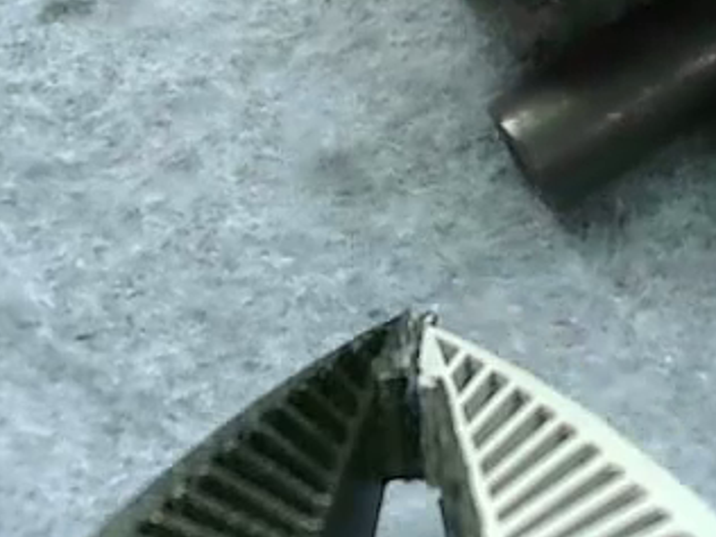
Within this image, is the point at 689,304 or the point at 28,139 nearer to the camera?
the point at 689,304

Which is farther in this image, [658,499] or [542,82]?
[542,82]

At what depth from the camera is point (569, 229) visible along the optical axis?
14.2 cm

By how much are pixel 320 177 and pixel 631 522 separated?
0.07 meters

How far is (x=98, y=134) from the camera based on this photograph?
0.16m

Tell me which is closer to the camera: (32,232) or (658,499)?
(658,499)

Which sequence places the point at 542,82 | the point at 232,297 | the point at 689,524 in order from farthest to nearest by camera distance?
1. the point at 232,297
2. the point at 542,82
3. the point at 689,524

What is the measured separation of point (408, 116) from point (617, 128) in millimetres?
34

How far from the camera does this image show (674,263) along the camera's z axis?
5.44 inches

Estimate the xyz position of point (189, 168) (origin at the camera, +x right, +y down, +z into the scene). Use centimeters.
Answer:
(-2.5, -1.5, 15.7)

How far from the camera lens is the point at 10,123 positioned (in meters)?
0.17

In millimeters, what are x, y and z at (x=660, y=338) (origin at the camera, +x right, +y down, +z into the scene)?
(41, 10, 137)

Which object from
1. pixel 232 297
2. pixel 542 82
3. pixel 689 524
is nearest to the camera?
pixel 689 524

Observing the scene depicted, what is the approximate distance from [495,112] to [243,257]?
4.4 centimetres

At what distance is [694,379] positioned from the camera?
0.444 ft

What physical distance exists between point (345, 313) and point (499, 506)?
5.5 cm

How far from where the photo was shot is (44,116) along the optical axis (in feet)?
0.54

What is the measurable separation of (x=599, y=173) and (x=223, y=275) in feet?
0.19

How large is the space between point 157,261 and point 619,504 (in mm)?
84

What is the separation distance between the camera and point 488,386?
4.59 inches

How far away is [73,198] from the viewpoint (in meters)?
0.16

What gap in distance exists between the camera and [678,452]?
13.5 cm

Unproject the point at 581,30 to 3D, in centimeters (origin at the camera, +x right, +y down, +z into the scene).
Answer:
(3.3, -3.5, 14.6)
